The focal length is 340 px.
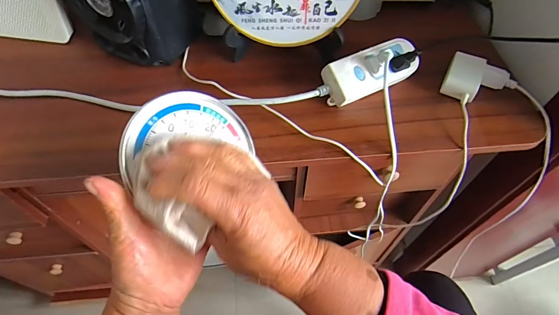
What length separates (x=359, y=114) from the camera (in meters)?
0.444

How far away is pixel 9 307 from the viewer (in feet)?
3.145

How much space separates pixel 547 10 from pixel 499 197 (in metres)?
0.286

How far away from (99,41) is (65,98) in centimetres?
10.0

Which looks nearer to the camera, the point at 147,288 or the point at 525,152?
the point at 147,288

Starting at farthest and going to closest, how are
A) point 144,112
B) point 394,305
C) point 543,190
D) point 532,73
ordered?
point 543,190 → point 532,73 → point 144,112 → point 394,305

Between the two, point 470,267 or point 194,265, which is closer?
point 194,265

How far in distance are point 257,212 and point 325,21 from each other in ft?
0.965

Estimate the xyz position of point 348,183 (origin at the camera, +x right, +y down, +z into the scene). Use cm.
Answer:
(10.6, 3.9, 52.8)

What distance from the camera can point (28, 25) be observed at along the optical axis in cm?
50.7

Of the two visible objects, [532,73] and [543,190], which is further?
[543,190]

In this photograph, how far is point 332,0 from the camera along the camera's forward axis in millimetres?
425

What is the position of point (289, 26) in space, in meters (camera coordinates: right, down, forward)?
(0.013, -0.169, 0.446)

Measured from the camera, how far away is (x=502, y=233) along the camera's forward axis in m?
0.921

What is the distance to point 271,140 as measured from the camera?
41.1 centimetres

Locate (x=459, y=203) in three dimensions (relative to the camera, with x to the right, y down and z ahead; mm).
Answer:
(355, 91, 680)

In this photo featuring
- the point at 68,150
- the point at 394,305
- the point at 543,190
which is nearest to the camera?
the point at 394,305

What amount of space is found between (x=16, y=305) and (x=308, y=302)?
107.3cm

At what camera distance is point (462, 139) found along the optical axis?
0.414 meters

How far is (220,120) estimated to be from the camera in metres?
0.338

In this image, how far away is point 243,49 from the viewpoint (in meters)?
0.480

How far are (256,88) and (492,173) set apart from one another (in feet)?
1.391

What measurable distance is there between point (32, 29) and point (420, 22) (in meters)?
0.589
